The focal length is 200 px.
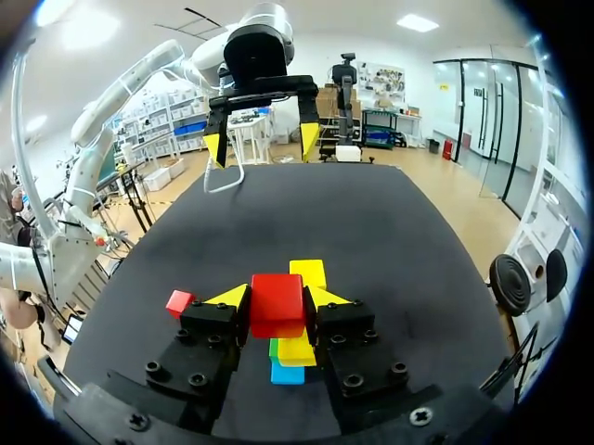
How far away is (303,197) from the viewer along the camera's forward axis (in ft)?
1.455

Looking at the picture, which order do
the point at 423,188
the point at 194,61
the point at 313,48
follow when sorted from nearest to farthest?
the point at 194,61, the point at 423,188, the point at 313,48

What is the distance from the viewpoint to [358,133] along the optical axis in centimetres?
337.8

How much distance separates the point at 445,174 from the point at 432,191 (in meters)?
0.951

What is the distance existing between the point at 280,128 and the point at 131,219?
3323 mm

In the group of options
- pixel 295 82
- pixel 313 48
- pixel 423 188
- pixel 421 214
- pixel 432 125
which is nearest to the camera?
pixel 295 82

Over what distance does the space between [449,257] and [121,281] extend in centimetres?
59.1

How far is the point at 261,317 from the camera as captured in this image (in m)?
0.087

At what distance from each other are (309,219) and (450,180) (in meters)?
3.161

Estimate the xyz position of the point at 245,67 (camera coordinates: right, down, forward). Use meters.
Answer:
(-0.045, -0.173, 0.177)

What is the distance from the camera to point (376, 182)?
1.599 ft

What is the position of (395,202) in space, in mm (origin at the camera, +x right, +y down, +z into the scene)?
(257, -30, 400)

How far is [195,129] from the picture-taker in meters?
3.903

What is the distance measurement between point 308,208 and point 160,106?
5260mm

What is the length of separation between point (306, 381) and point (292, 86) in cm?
32.5

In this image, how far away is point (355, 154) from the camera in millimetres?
2255

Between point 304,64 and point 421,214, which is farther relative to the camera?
point 304,64

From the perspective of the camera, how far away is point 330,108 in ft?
10.815

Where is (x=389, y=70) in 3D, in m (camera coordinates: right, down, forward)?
(2.301, -3.177, 2.955)

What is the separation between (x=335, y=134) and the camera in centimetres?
337.7

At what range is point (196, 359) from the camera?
4.8 centimetres

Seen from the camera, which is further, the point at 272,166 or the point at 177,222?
the point at 272,166

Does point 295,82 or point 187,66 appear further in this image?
point 187,66
